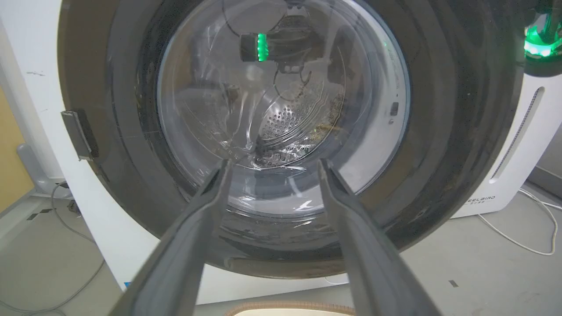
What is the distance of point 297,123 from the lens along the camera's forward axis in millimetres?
366

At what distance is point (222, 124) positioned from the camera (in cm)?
34.2

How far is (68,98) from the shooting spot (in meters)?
0.229

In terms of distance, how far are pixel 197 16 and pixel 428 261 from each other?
32.94 inches

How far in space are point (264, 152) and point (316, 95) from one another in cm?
12.9

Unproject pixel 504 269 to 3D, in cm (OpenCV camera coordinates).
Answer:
(68.7, 35.3, 59.4)

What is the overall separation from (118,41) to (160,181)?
179mm

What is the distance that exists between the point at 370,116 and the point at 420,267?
55.1 centimetres

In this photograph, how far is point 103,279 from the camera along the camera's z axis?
21.78 inches

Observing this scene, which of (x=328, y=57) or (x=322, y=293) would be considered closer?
(x=328, y=57)

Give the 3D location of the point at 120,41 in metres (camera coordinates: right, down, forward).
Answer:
(-0.168, -0.119, 0.222)

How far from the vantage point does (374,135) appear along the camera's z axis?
0.366 m

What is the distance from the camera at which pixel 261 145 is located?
0.374m

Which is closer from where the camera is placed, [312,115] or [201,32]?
[201,32]

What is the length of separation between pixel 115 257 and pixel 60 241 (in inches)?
19.72

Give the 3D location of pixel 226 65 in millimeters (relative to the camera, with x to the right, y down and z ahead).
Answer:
(-73, -125, 304)

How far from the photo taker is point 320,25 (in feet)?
0.944

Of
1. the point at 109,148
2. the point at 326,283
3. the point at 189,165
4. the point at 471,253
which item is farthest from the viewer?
the point at 471,253

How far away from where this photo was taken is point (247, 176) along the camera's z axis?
0.382 meters

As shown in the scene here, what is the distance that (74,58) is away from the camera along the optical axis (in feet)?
0.701

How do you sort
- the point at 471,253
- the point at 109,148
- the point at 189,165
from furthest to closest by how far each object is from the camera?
the point at 471,253, the point at 189,165, the point at 109,148

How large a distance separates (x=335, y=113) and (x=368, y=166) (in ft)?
0.382

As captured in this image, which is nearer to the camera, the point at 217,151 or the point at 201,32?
the point at 201,32
